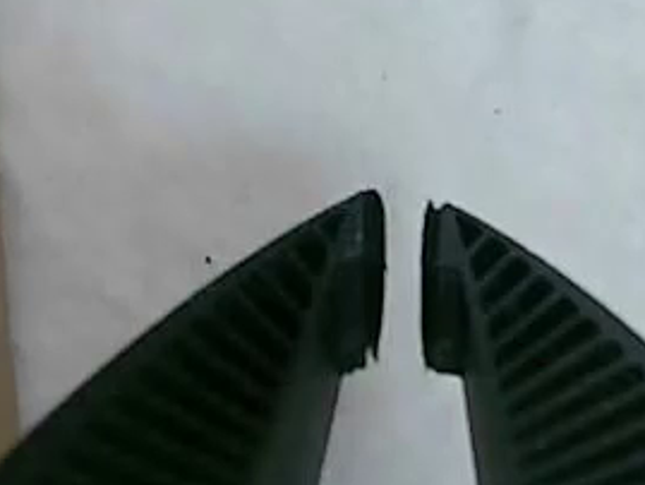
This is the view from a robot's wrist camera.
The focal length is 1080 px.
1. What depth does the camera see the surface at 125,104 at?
16.3 centimeters
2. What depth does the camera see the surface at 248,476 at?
9.5 centimeters
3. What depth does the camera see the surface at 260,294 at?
12.0 centimeters
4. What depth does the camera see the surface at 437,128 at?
15.8 centimeters
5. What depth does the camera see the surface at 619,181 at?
15.5 centimeters
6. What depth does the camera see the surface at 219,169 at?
16.2 centimeters
